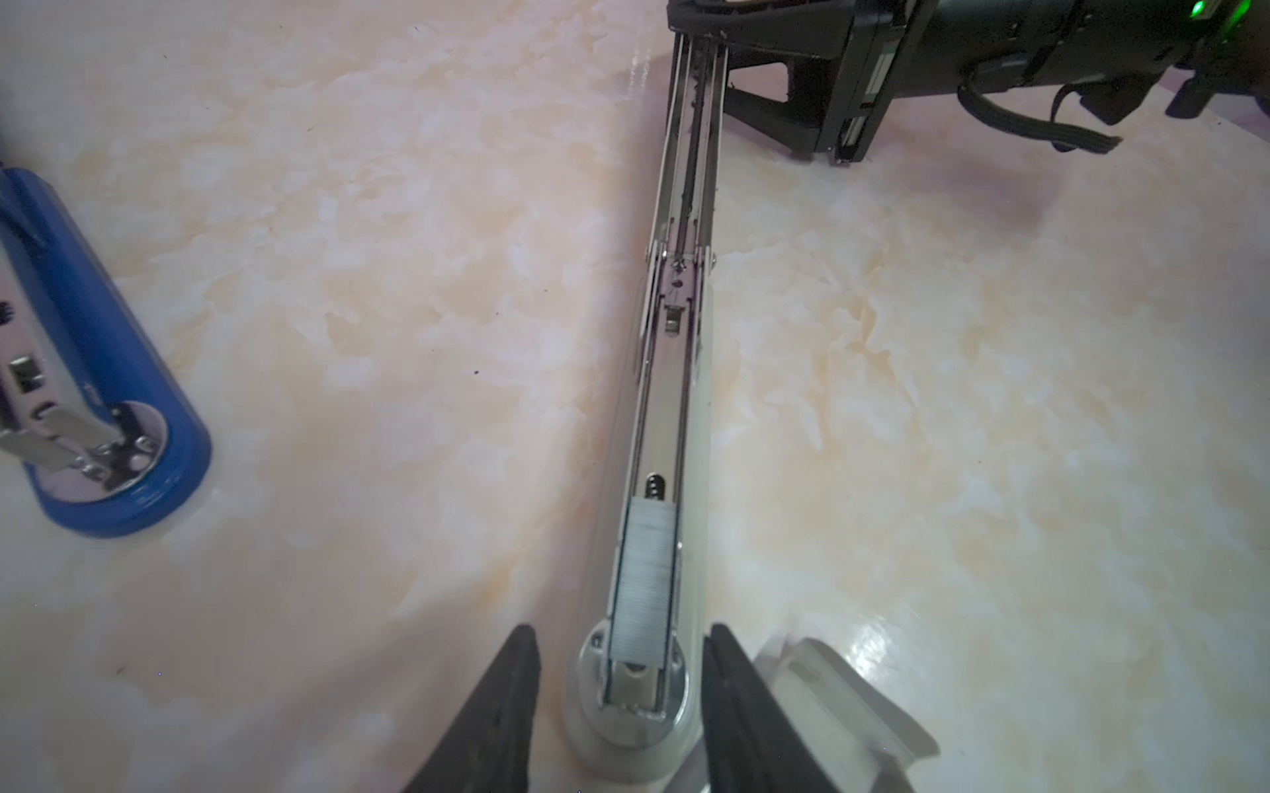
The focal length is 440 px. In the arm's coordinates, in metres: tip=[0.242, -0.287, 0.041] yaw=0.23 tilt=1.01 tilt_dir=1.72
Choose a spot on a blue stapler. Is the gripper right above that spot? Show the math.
Blue stapler: at (103, 431)
Where the gripper would land: (609, 654)
Error right in the picture ≈ -0.133 m
Error up in the picture ≈ 0.049 m
Picture right, in the arm's axes = (cos(yaw), sin(yaw)) = (cos(0.23), sin(0.23)) = (0.974, 0.228)
Picture up, in the arm's axes = (-sin(yaw), cos(yaw)) = (-0.228, 0.974)
Move = error right * picture right + error up * picture up = -0.133 * (0.974, 0.228) + 0.049 * (-0.228, 0.974) = (-0.141, 0.017) m
Goal = tip + move = (0.242, -0.287) + (-0.141, 0.017) = (0.101, -0.270) m
Distance to move = sqrt((-0.141)^2 + 0.017^2) = 0.142 m
Lined up (within 0.02 m)? 0.142 >= 0.02, so no
